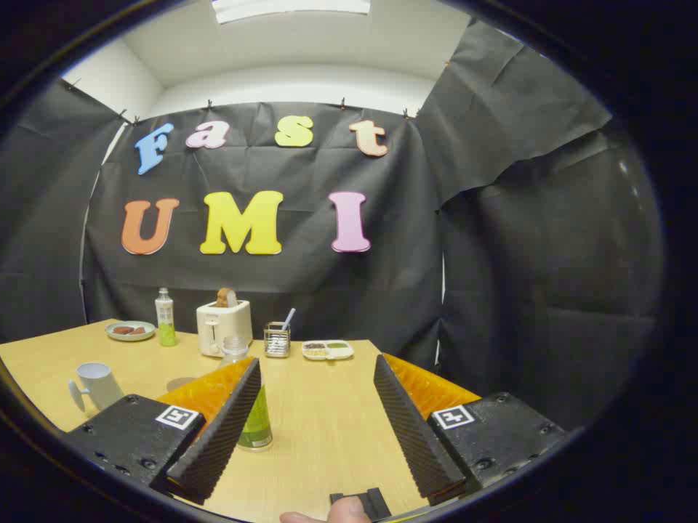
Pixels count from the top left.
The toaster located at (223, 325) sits 54.8 cm from the camera.
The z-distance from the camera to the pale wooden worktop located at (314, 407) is 35.3 cm.
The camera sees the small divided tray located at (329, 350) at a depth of 64.2 cm.
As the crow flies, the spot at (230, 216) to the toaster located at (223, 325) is 54.0 cm.
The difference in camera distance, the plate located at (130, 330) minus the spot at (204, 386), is 44.3 cm.
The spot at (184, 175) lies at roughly 81.7 cm from the camera.
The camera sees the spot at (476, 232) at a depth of 74.1 cm.
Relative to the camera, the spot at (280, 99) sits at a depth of 98.3 cm.
